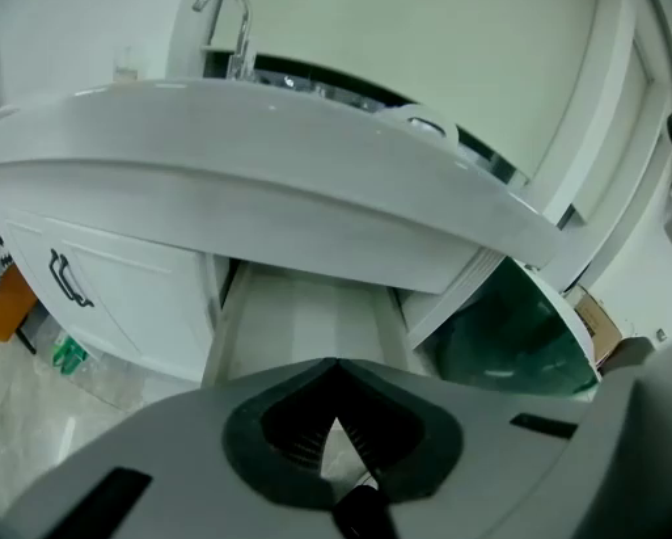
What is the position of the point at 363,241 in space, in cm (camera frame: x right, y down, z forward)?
(2.6, -2.5, 18.0)

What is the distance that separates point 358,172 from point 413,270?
5.36 inches

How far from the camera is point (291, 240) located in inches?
6.78

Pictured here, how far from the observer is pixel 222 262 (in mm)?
218

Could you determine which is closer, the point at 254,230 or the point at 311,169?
the point at 311,169

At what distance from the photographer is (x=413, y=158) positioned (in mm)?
108

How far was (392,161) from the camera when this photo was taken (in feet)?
0.361

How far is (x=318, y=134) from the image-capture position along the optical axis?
0.095 m

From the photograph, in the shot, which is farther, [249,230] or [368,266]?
[368,266]

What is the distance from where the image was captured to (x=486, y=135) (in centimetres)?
59.6

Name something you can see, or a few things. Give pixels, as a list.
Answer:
- cabinet door (123,311)
- dark green glassy vessel (514,341)
- drawer (304,321)
- white counter (240,179)

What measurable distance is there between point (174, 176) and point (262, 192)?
0.069 m

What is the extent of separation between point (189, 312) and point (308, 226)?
7.75 inches

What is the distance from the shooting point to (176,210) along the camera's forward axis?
133 mm

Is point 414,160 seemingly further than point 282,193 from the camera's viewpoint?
No

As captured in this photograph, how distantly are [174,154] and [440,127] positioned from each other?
0.347 metres

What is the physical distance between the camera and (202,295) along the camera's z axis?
20.2 centimetres

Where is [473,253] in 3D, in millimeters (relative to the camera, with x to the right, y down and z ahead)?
(159, -17, 202)
